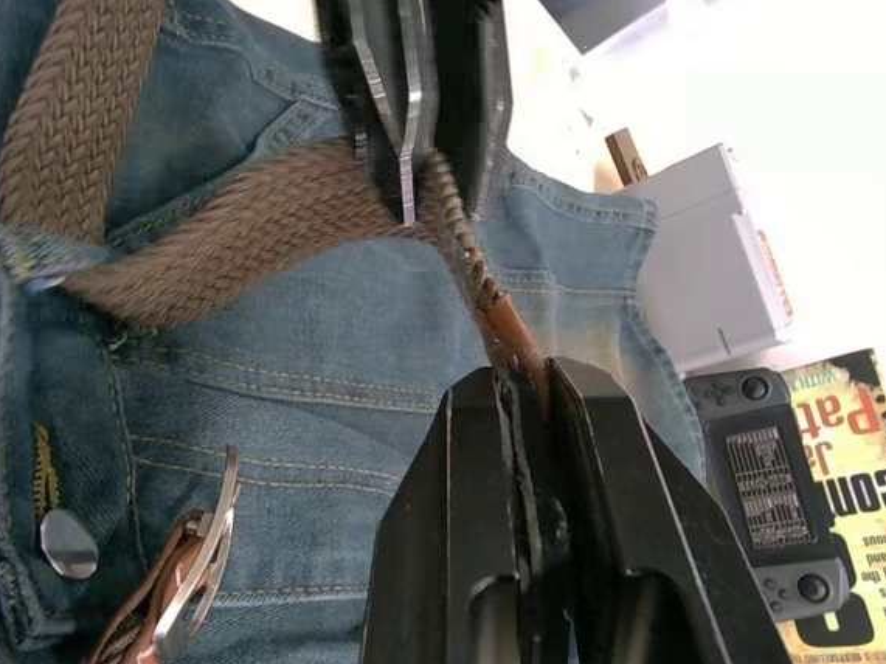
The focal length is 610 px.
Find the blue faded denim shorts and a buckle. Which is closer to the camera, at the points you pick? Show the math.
Blue faded denim shorts: pixel (323, 370), depth ≈ 23.5 cm
Buckle: pixel (174, 629), depth ≈ 14.0 cm
Depths: 14.0 < 23.5
Answer: buckle
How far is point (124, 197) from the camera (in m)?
0.187
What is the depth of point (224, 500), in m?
0.166
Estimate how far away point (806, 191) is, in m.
0.668
